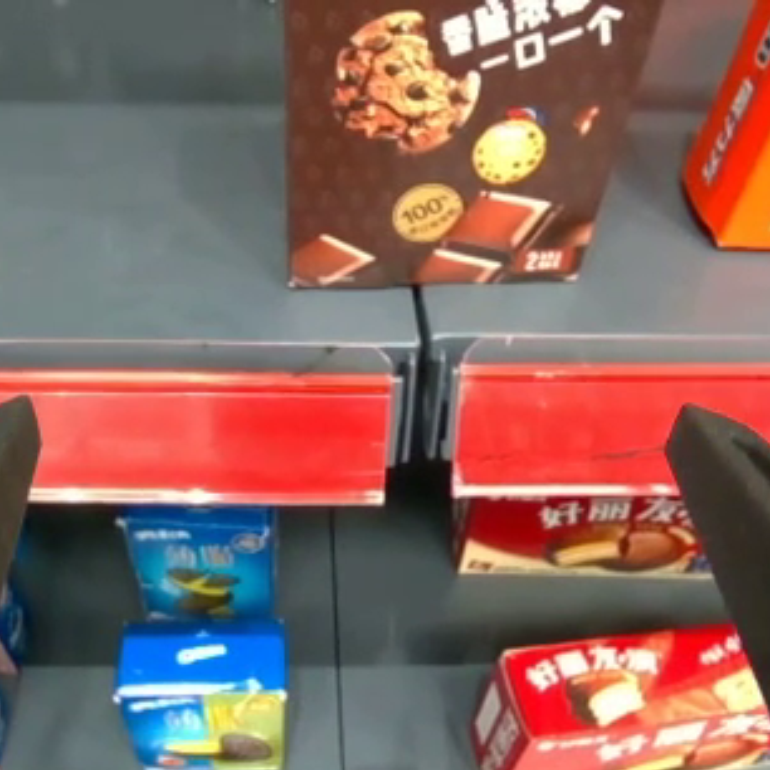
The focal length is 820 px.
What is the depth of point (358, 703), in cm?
54.2
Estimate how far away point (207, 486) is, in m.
0.240
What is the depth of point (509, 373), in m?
0.222
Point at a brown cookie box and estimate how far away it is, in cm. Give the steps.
Pixel: (459, 99)
Endpoints: (290, 143), (622, 143)
Size in the image = 622 − 290 = 332 px
Real size ≈ 8.4 cm
Distance = focal length × real size / size in the image = 820 × 8.4 / 332 = 20.7 cm
